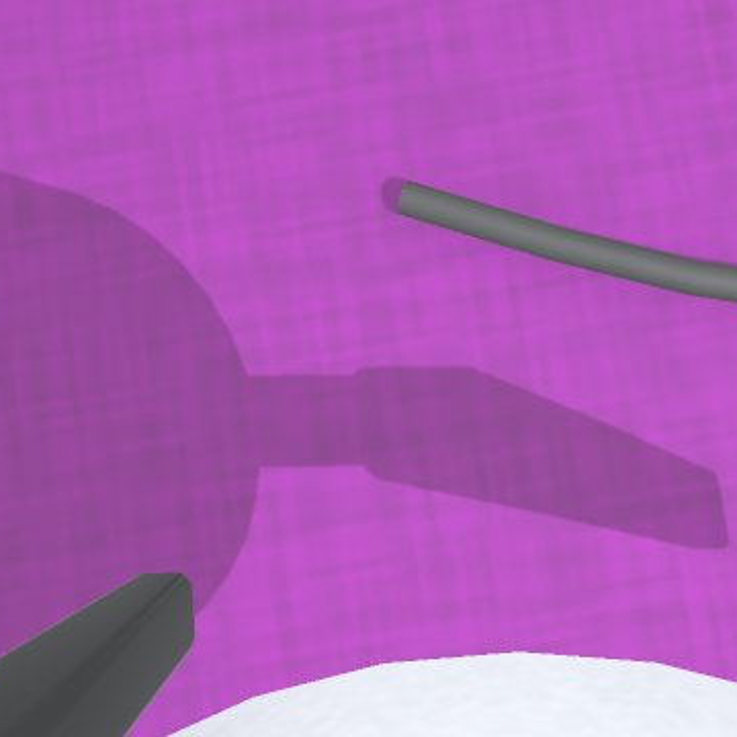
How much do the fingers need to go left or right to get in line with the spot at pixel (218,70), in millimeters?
Left by 55mm

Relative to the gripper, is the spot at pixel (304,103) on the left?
Yes

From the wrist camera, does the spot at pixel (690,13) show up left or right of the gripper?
Right

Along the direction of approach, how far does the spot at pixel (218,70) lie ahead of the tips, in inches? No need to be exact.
2in

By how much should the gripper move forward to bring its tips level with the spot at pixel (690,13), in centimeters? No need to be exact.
5cm

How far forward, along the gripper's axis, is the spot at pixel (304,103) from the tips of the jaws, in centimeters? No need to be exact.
5cm

